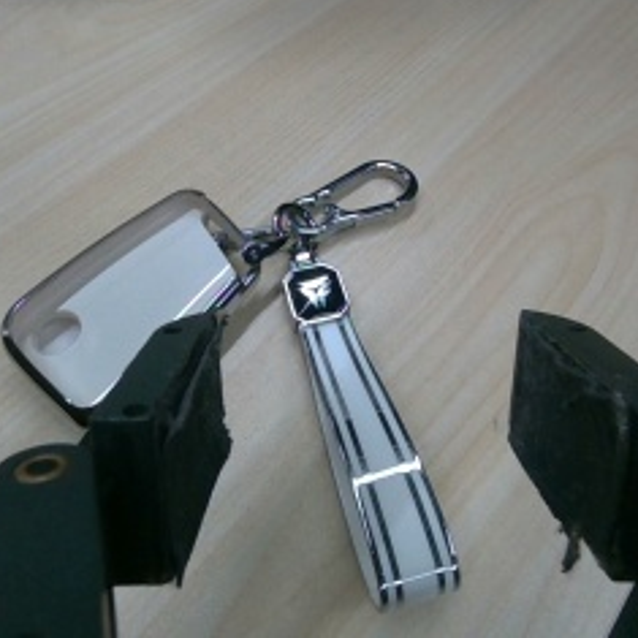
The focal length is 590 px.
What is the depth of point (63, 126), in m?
0.195
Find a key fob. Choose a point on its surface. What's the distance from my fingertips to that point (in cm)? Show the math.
Where the fingertips would meet: pixel (373, 351), depth ≈ 11.4 cm
Key fob: pixel (164, 272), depth ≈ 15.7 cm
Ahead = object depth − fingertip depth = 15.7 − 11.4 = 4.3 cm
Right of the fingertips ≈ -5.2 cm
Down from the fingertips ≈ -1.8 cm
Total distance = √(ahead² + right² + down²) = √(4.3² + (-5.2)² + (-1.8)²) = 7.0 cm
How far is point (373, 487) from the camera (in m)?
0.126
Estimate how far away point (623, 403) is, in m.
0.071
